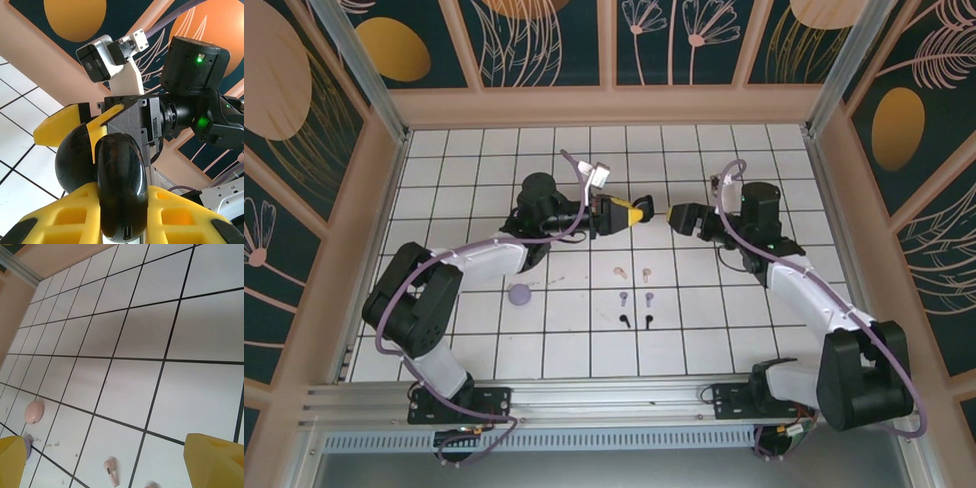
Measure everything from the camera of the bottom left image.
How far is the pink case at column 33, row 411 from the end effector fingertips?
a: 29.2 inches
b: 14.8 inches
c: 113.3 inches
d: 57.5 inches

b

